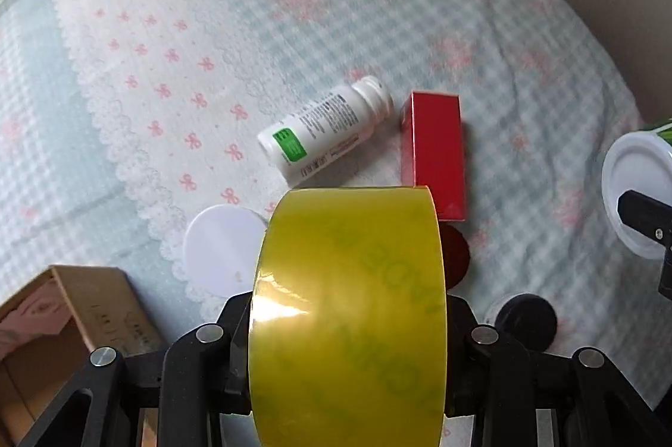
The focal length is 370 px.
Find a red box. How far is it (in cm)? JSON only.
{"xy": [432, 143], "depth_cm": 27.6}
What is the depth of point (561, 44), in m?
0.350
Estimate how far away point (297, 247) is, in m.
0.085
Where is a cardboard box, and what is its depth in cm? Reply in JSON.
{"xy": [108, 315], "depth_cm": 20.5}
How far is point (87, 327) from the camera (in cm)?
17.1
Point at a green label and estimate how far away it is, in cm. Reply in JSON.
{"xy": [287, 138], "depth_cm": 26.0}
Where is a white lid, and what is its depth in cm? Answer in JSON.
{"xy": [224, 237], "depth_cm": 24.9}
